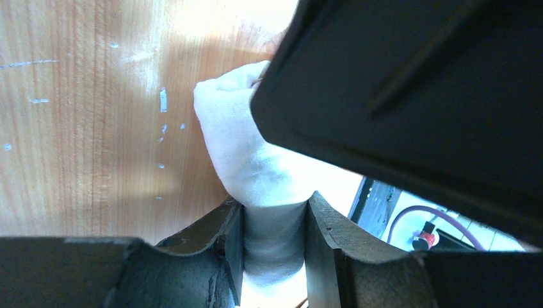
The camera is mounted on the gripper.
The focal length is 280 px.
Operator: What's the distance to the spot at pixel [325, 231] from the camera position?
Robot: 86 mm.
Operator: Which is nearer in depth, the spot at pixel [70, 215] or the spot at pixel [235, 60]?
Robot: The spot at pixel [70, 215].
Operator: Going by depth from the camera, is the spot at pixel [260, 255] the nearer one relative to the spot at pixel [38, 41]?
Robot: No.
Operator: How far from the camera would you say the spot at pixel [229, 21] is?
Robot: 106 mm.
Operator: depth from camera for the spot at pixel [180, 172]
Robot: 118 mm.
